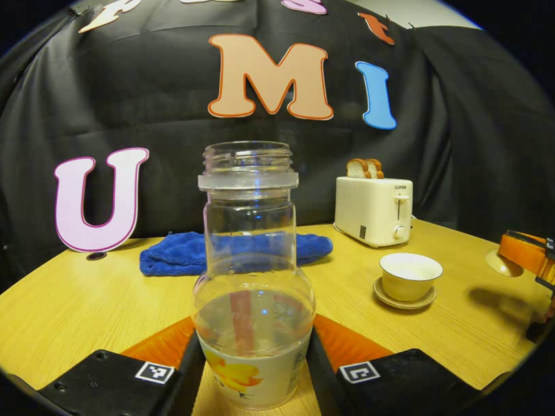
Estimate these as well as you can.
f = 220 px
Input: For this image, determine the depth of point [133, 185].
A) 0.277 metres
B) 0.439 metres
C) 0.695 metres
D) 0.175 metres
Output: B) 0.439 metres
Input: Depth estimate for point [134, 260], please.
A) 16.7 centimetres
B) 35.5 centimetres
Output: B) 35.5 centimetres
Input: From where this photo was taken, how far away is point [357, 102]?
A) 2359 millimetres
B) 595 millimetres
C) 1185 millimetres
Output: B) 595 millimetres
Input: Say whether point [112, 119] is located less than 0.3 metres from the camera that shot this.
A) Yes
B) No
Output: B) No
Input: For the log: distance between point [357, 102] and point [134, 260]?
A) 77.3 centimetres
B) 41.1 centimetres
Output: A) 77.3 centimetres
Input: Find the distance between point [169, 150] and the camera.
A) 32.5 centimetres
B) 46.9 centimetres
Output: B) 46.9 centimetres
